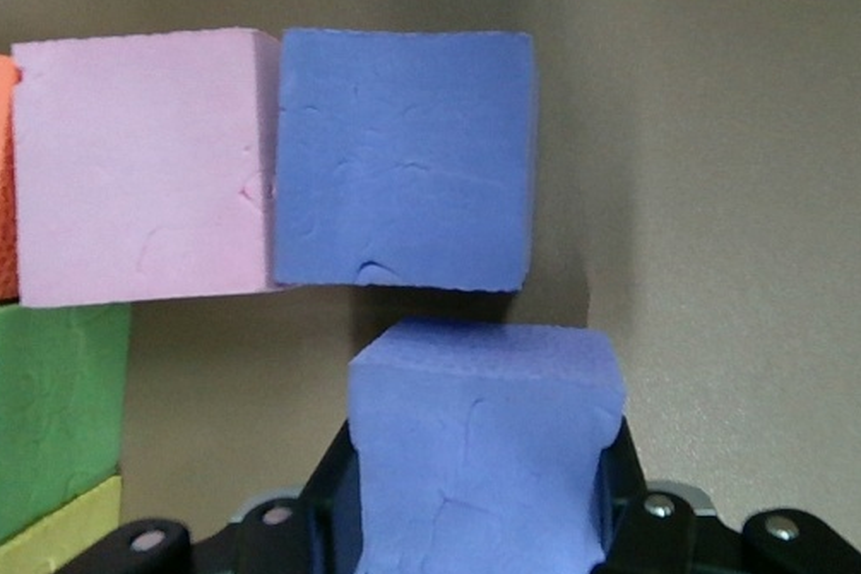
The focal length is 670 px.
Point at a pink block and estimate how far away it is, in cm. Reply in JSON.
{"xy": [142, 131], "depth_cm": 15.7}
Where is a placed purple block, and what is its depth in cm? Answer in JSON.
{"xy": [481, 424], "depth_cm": 13.4}
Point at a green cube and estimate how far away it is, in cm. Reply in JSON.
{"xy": [52, 364], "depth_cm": 17.8}
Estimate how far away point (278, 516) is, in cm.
11.3
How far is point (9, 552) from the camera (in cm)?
16.7
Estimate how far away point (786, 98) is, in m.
0.209
